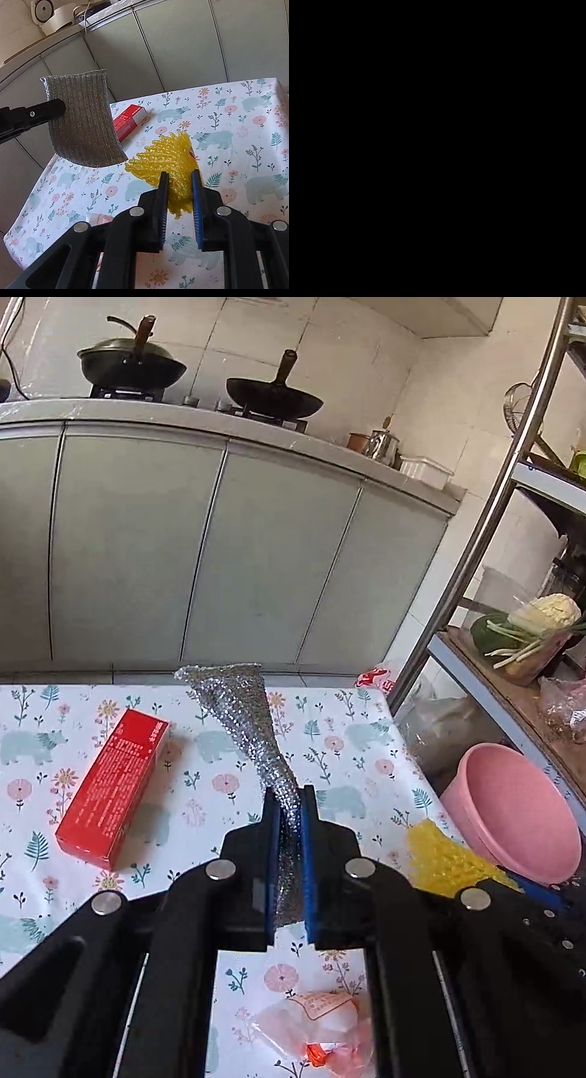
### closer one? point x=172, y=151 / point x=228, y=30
Point x=172, y=151.

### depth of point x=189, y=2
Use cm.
69.0 cm.

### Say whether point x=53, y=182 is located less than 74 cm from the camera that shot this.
Yes.

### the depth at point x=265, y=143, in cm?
21.9 cm.

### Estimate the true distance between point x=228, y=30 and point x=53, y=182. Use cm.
97.5 cm.

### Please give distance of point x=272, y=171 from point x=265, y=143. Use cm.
5.0 cm.

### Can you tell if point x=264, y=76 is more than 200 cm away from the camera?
No.

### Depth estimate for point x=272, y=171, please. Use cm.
18.7 cm.

